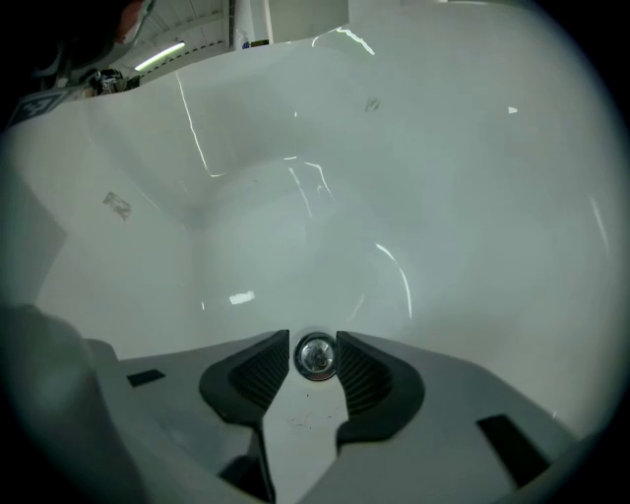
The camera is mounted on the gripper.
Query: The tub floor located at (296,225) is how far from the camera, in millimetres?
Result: 376 millimetres
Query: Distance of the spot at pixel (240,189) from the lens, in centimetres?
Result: 41.7 centimetres
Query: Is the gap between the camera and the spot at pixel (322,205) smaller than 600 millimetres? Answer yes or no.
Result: Yes
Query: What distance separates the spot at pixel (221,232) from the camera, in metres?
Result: 0.375 metres
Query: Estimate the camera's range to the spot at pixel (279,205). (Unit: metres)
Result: 0.393 metres
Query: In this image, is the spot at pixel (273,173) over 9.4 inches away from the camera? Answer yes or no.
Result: Yes
